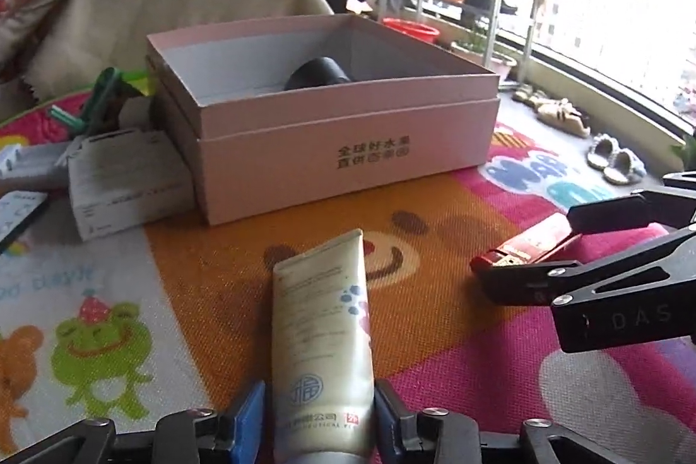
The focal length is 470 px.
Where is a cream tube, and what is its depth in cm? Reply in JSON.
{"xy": [322, 373], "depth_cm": 13.4}
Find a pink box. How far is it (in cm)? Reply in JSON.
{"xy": [417, 110], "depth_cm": 25.4}
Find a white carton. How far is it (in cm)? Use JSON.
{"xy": [130, 176], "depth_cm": 23.9}
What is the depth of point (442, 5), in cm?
234.4
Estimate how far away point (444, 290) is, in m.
0.215
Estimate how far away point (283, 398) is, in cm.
13.4
